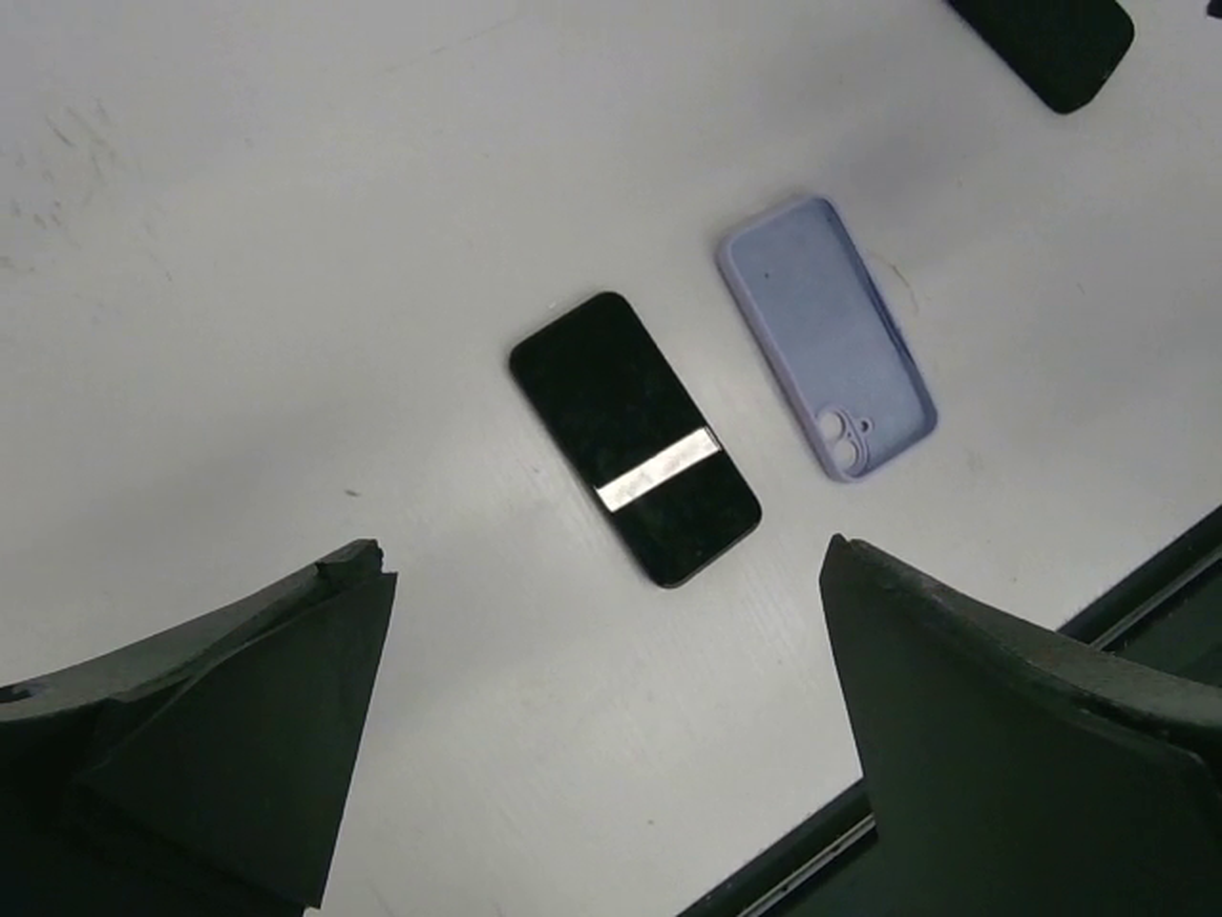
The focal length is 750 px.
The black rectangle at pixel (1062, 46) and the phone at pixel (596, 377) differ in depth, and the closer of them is the phone.
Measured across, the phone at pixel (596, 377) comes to 71 millimeters.
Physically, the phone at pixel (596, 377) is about 146 millimeters in length.
